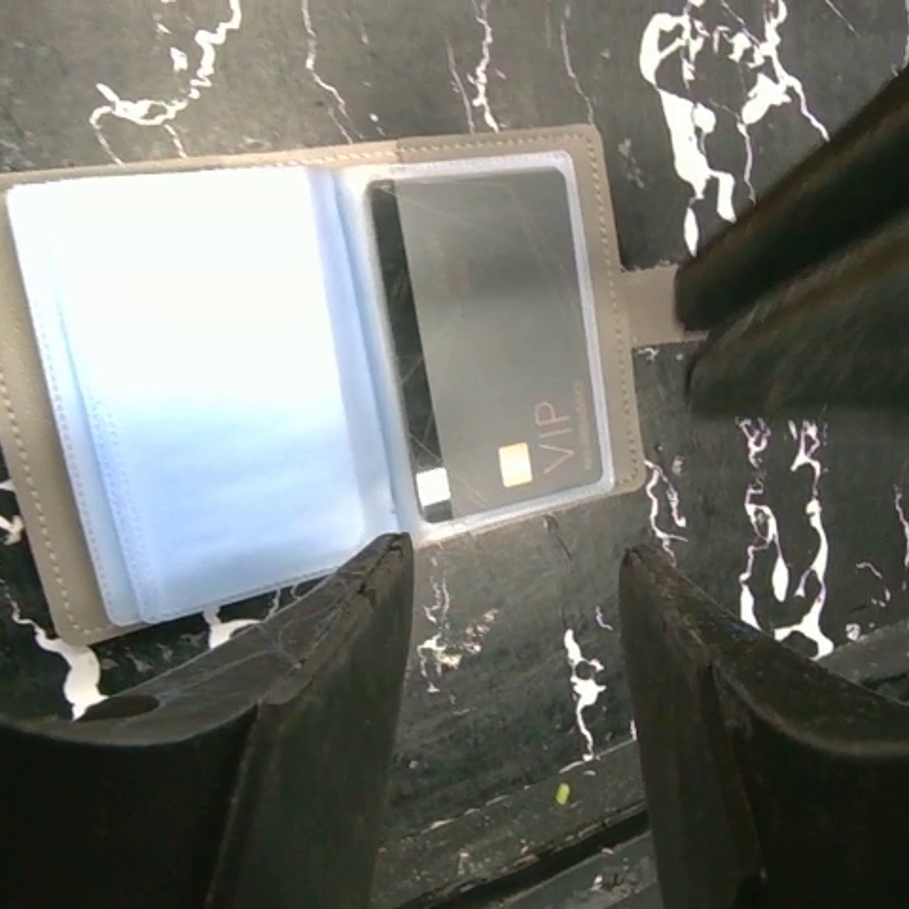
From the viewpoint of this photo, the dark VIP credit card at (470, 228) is 208 millimeters away.
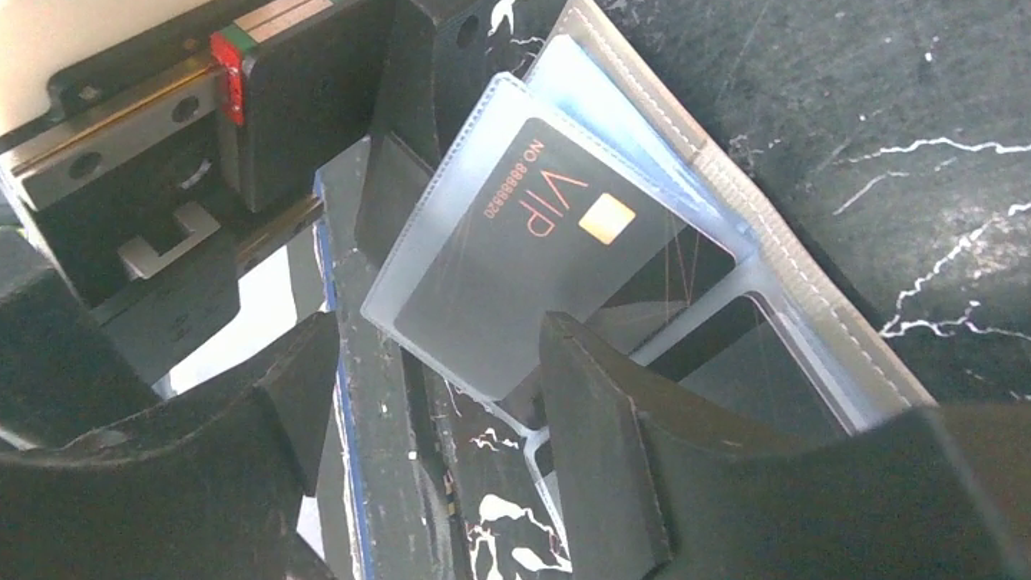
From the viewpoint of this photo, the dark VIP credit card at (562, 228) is 140 millimeters away.
